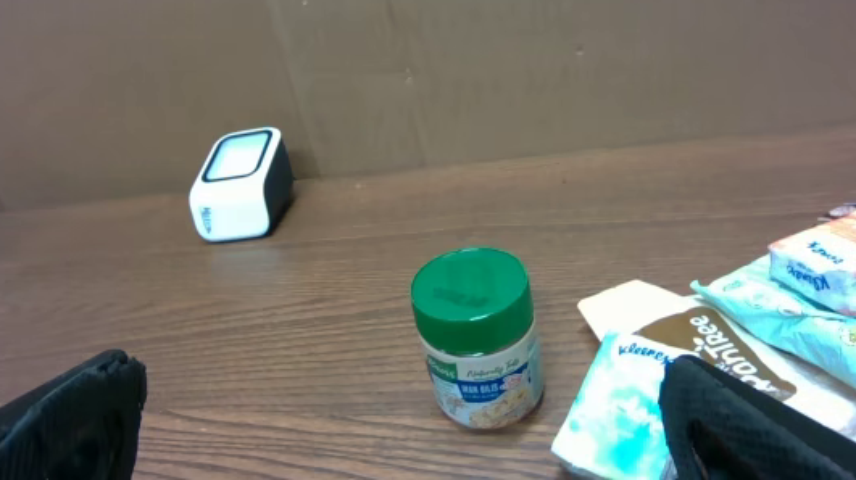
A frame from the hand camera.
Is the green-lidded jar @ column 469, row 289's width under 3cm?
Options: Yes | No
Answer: No
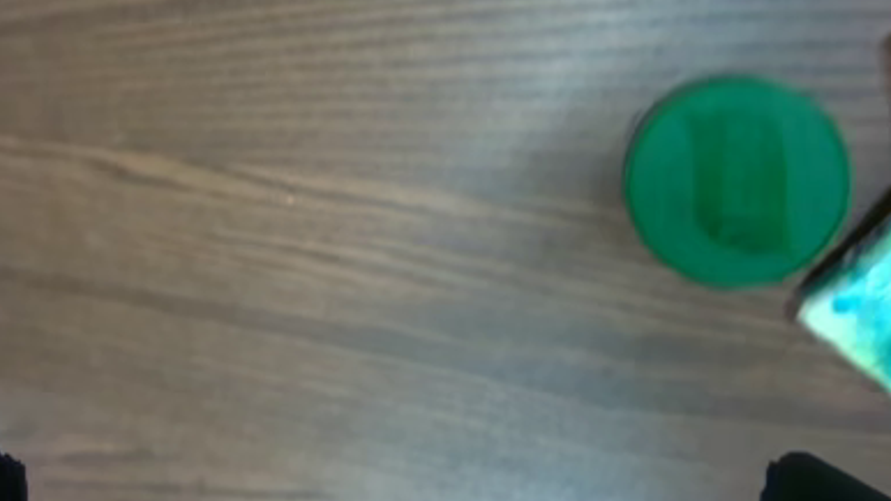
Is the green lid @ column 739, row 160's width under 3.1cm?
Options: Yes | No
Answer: No
